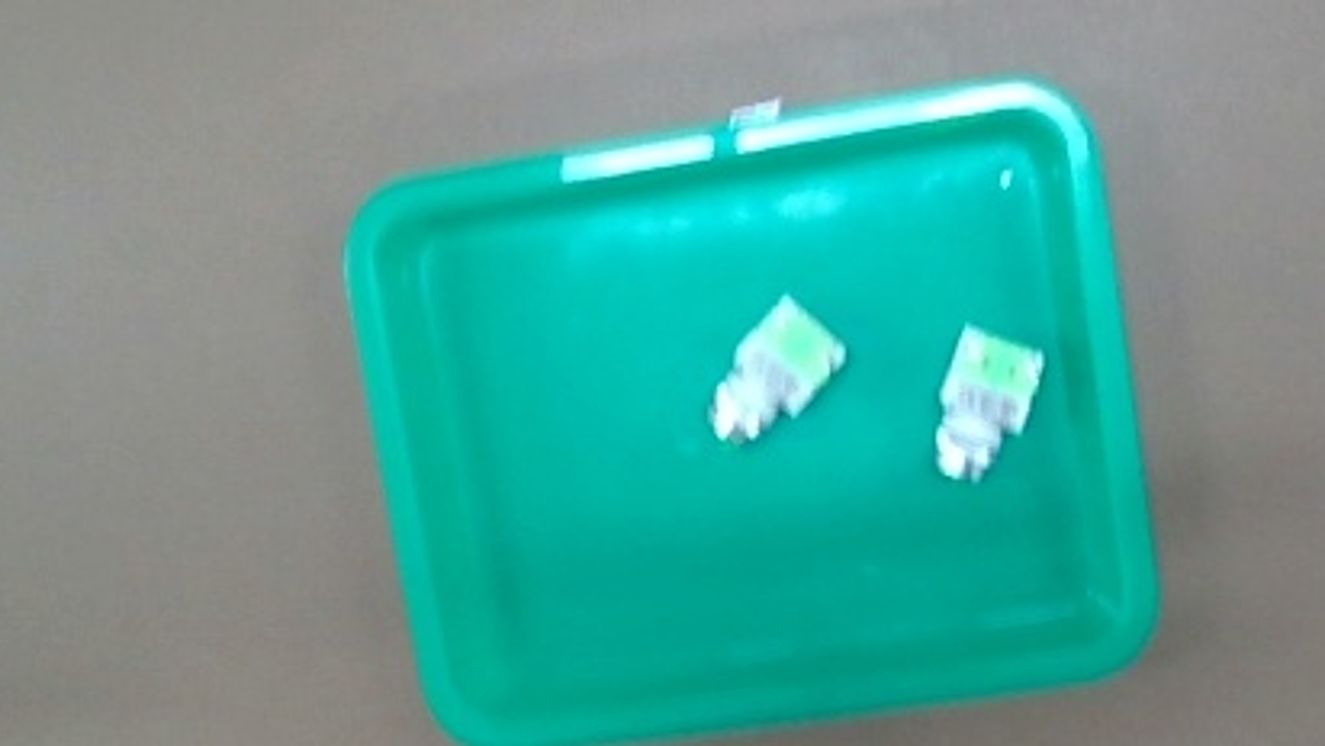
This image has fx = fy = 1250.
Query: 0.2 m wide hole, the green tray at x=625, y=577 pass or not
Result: no
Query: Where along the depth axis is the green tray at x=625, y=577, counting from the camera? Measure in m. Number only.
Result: 0.587
